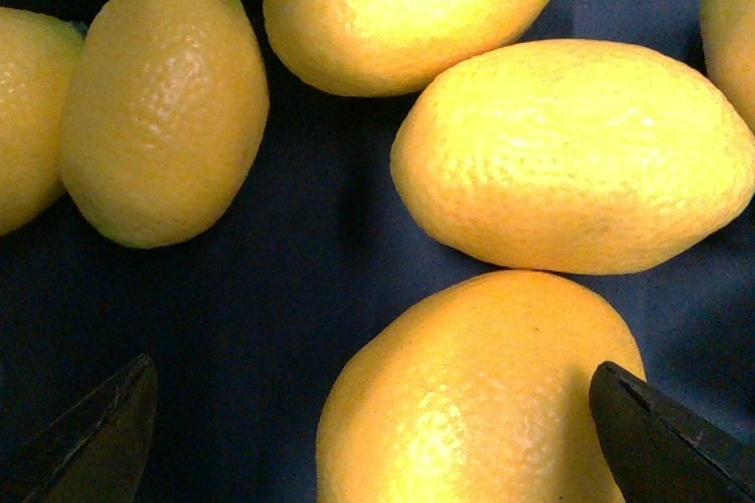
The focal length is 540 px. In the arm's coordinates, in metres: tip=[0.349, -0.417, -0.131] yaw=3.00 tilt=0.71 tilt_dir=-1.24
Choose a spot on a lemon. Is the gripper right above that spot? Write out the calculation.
Lemon: at (474, 431)
Where the gripper would land: (379, 377)
Error right in the picture ~ 0.018 m
Error up in the picture ~ -0.008 m
Picture right, in the arm's axes = (cos(yaw), sin(yaw)) = (cos(3.00), sin(3.00)) = (-0.990, 0.141)
Picture up, in the arm's axes = (-sin(yaw), cos(yaw)) = (-0.141, -0.990)
Move = error right * picture right + error up * picture up = 0.018 * (-0.990, 0.141) + (-0.008) * (-0.141, -0.990) = (-0.017, 0.010) m
Target = tip + move = (0.349, -0.417) + (-0.017, 0.010) = (0.332, -0.407) m
Distance to move = sqrt((-0.017)**2 + 0.010**2) = 0.01972 m
Lined up (within 0.02 m)? 0.01972 < 0.02, so yes
